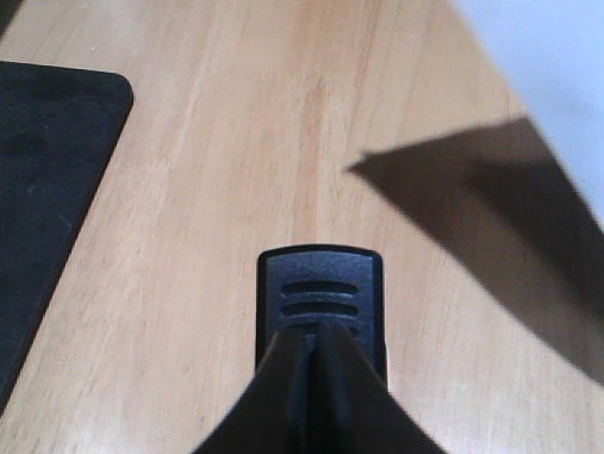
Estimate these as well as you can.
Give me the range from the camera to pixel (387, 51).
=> 12.3 inches
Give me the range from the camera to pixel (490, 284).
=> 9.4 inches
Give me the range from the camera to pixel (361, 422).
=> 3.2 inches
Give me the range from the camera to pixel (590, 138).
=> 6.0 inches
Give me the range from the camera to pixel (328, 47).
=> 12.5 inches
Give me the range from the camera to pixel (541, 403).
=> 8.4 inches
